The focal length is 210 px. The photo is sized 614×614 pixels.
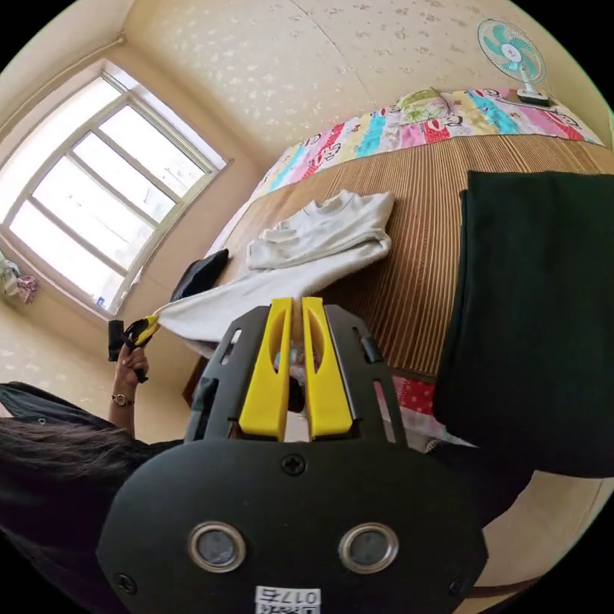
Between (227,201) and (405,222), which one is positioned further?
(227,201)

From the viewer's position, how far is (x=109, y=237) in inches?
43.37

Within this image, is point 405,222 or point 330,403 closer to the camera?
point 330,403

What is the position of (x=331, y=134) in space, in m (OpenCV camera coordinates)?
(0.190, -1.153, 1.124)

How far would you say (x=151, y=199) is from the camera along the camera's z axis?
1.301m

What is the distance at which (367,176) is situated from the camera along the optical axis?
0.633 m

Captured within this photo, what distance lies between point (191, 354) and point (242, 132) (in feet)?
6.757

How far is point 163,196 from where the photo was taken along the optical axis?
1.372 meters

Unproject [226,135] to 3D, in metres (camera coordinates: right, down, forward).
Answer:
(-0.731, -1.643, 1.496)

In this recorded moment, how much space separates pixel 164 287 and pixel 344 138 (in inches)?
61.72

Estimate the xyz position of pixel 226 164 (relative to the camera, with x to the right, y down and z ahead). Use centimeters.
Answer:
(-70.6, -129.2, 154.9)

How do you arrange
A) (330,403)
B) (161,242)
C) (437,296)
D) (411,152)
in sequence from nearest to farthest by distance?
(330,403) < (437,296) < (411,152) < (161,242)

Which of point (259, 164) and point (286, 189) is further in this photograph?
point (259, 164)

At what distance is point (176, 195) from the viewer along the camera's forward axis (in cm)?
144.3

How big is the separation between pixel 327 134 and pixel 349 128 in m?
0.211

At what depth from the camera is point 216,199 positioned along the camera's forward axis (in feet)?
5.027

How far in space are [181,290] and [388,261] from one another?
0.841 m

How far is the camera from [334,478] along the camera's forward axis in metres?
0.043

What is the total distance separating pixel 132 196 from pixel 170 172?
41.5 cm

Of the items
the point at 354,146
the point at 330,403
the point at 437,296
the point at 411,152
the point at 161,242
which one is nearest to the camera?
the point at 330,403

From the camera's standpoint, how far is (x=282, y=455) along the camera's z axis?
0.047 metres

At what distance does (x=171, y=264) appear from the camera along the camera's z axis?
1352 mm

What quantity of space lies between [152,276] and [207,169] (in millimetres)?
1167
